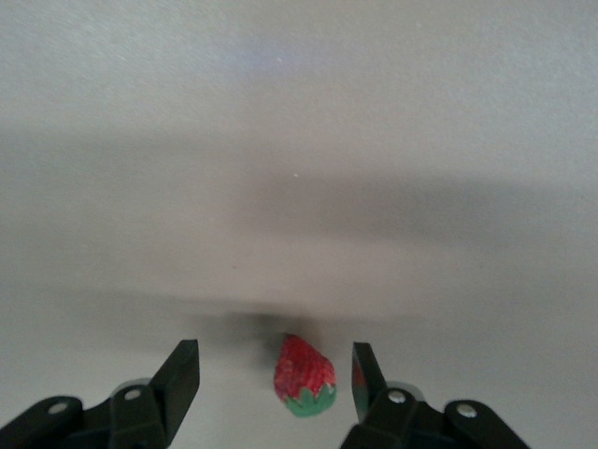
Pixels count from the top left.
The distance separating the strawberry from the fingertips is 0.020 metres.
